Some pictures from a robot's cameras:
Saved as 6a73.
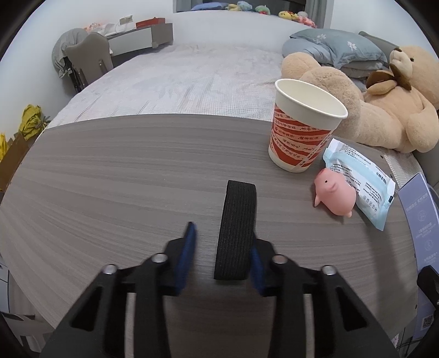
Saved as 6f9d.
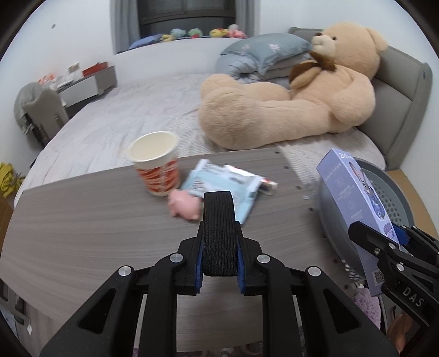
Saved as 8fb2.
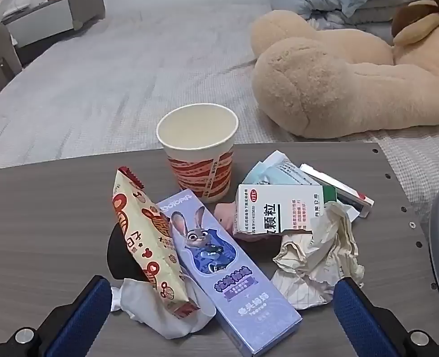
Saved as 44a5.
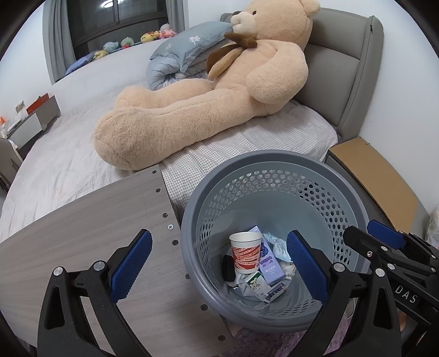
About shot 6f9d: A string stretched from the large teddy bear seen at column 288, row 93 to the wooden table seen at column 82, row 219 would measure 0.91 metres.
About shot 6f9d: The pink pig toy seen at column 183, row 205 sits 0.21 metres from the camera.
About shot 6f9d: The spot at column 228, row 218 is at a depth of 0.10 metres.
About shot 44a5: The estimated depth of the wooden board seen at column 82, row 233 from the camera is 0.20 metres.
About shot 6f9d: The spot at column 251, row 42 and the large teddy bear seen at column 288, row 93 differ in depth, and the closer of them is the large teddy bear seen at column 288, row 93.
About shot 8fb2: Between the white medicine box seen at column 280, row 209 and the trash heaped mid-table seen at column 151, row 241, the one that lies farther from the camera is the white medicine box.
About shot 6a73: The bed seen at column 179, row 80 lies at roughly 0.54 metres from the camera.
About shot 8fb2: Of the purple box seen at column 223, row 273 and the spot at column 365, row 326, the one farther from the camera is the purple box seen at column 223, row 273.
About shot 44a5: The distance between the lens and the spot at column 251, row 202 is 0.34 metres.
